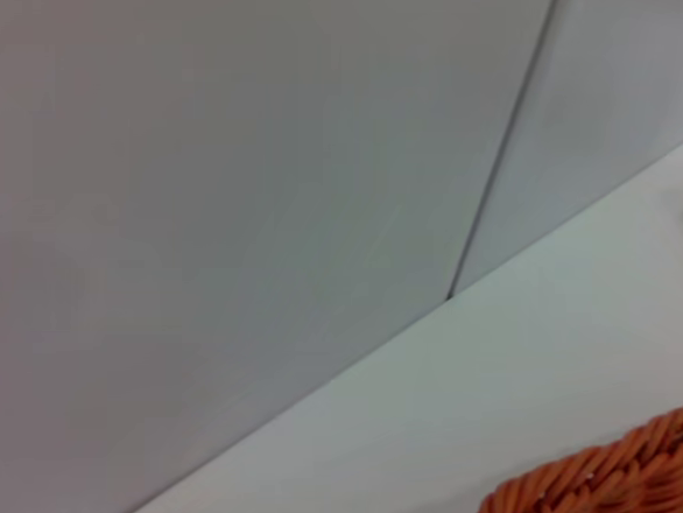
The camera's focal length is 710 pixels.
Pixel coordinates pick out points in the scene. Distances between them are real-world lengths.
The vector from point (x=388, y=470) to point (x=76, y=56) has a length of 8 in.
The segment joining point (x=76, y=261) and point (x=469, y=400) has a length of 8 in.
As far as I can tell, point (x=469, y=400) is 13 in from the camera.
